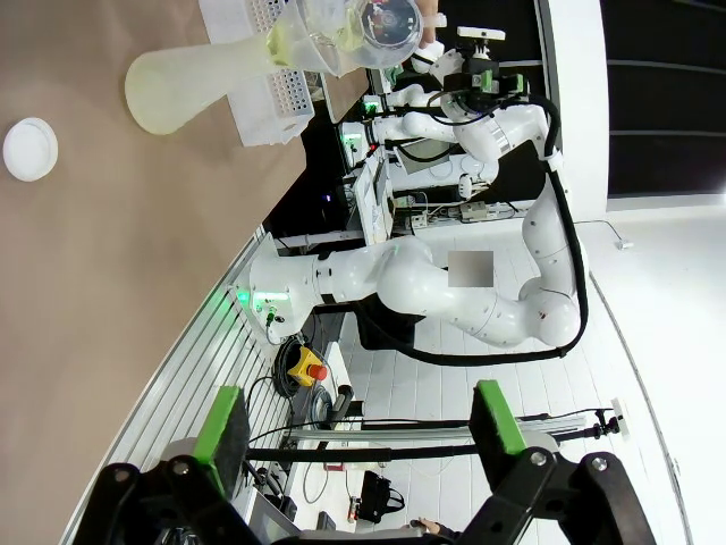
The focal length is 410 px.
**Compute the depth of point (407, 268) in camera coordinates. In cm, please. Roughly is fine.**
76 cm

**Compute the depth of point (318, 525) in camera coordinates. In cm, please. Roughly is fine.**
96 cm

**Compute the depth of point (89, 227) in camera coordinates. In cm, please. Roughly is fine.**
32 cm

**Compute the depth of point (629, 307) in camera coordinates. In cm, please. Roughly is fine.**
320 cm

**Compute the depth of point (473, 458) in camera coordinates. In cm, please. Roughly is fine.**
259 cm

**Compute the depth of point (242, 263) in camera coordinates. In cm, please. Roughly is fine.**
86 cm

